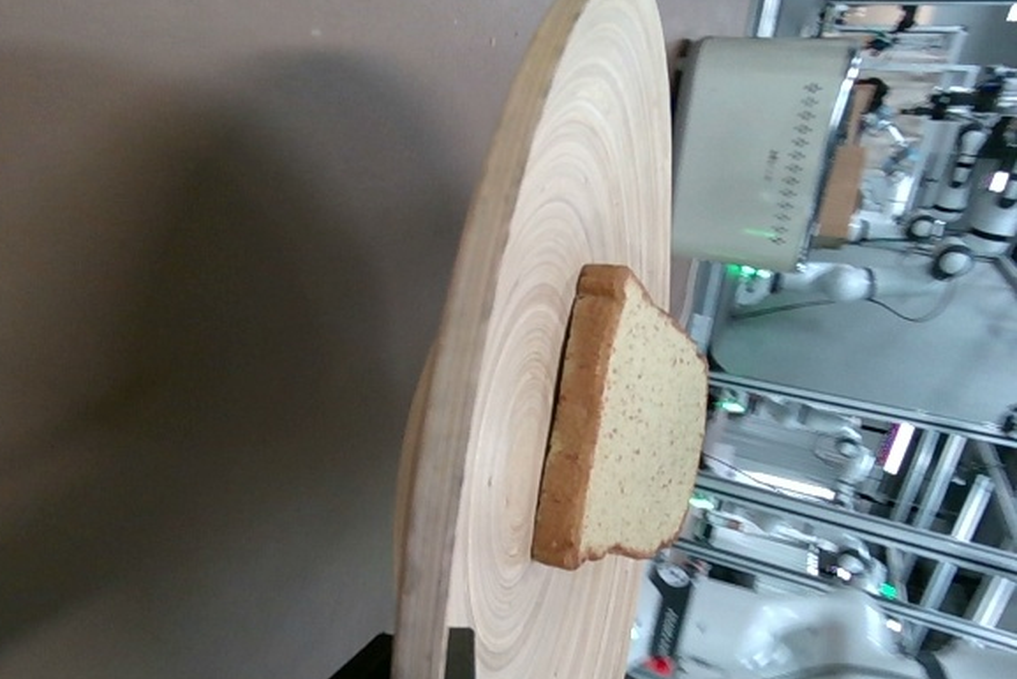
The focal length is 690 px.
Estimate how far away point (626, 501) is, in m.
0.242
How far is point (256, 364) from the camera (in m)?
0.245
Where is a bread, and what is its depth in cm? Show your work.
Position in the image: (631, 406)
Endpoints: (605, 554), (650, 300)
Span in the image = √((650 − 605)² + (554 − 300)²) = 258 px
Physical span ≈ 8.9 cm
Distance from the camera = focal length × physical span ÷ span in the image = 690 × 8.9 ÷ 258 = 23.8 cm
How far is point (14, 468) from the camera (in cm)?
17.4
